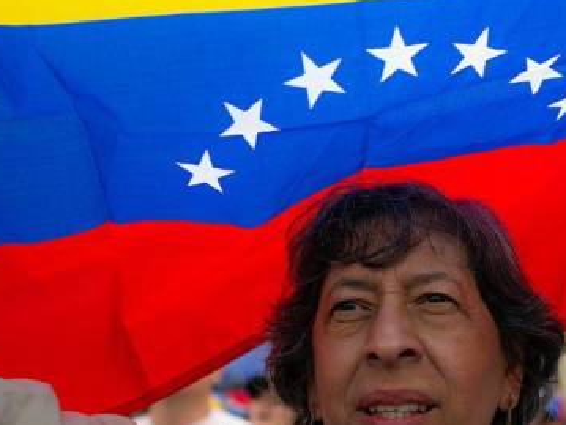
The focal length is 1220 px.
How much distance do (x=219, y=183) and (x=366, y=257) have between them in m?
0.42

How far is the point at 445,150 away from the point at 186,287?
59 cm

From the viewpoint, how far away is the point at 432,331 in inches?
81.0

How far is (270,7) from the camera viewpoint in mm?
2394

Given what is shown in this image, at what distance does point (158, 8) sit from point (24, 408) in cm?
85

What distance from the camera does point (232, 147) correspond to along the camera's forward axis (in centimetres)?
242

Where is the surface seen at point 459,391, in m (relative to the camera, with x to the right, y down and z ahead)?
(0.29, 0.29, 2.01)

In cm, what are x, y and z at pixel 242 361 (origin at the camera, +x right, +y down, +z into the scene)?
(-10, 38, 316)

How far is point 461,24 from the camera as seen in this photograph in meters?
2.42

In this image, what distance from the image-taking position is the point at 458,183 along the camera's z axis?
249 cm

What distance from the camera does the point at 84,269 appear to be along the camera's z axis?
235cm

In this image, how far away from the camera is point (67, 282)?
2336 millimetres

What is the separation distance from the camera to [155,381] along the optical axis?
93.3 inches

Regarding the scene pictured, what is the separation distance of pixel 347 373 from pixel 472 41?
30.9 inches

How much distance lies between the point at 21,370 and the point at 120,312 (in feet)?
0.69

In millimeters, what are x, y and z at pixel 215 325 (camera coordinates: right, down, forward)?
(-132, 219, 2413)

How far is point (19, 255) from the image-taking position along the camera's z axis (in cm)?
232

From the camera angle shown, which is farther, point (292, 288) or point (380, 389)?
point (292, 288)

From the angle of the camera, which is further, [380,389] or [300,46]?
[300,46]

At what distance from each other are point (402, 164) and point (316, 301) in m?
0.40
